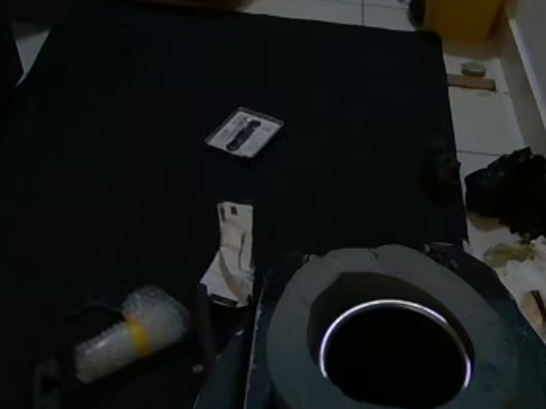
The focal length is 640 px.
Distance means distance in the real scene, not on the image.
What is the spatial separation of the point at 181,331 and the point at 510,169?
2.029 feet

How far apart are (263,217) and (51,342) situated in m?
0.378

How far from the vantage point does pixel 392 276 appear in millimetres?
74

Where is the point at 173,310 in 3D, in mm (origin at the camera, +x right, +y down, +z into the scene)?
(-137, 148, 927)

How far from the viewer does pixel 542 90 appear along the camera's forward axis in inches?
48.43

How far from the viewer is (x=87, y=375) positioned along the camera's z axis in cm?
88.2

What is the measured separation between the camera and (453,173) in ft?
3.812

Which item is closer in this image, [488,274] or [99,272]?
[488,274]

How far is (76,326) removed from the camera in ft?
3.131

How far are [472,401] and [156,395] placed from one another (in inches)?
34.20

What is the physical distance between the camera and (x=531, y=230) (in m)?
1.070

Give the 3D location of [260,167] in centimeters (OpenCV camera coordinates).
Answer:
(-2.1, -7.0, 118.7)

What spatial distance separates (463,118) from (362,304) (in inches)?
52.46

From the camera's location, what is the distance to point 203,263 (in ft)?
3.393

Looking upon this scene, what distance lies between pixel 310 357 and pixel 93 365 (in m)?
0.870

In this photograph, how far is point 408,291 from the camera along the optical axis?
0.074 meters

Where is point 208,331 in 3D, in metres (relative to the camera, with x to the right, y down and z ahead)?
(-0.087, 0.173, 0.907)

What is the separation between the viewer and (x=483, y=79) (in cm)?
143.0

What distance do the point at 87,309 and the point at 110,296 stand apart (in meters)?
0.037

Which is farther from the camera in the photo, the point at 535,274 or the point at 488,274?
the point at 535,274
